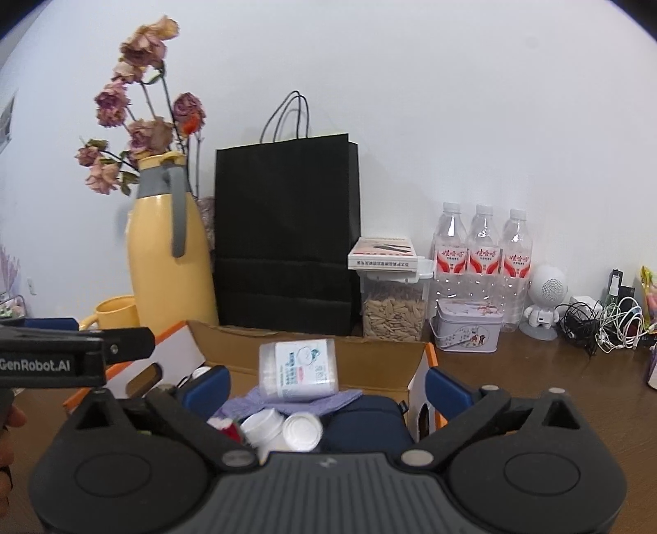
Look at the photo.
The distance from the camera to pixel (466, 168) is 477 mm.
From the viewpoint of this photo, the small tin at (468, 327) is 429 mm away.
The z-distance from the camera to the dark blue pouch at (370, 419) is 224 mm.
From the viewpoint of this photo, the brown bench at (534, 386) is 336 mm away.
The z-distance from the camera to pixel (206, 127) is 560 mm.
